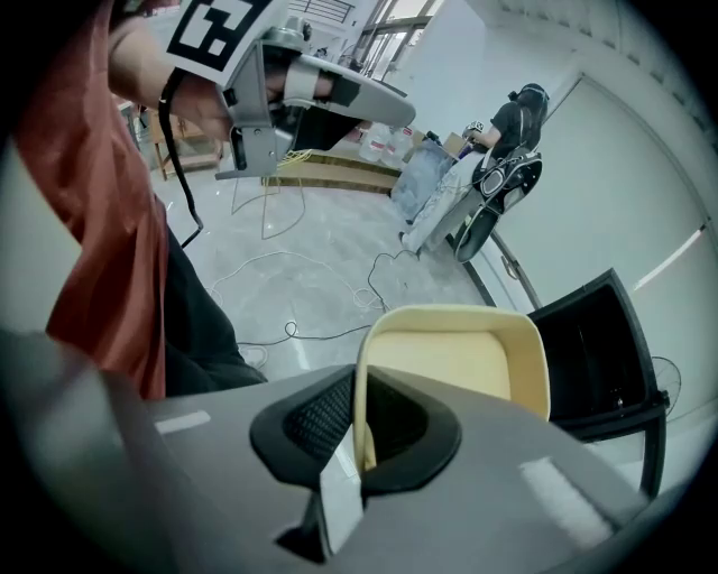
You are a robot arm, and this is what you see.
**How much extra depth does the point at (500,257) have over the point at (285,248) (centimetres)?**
45 centimetres

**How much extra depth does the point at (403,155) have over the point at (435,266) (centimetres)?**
38 centimetres

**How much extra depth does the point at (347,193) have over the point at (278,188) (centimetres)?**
30 centimetres

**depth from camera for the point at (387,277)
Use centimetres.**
122 centimetres

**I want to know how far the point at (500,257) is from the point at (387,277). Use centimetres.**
133 centimetres

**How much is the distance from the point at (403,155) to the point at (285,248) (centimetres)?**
200 centimetres

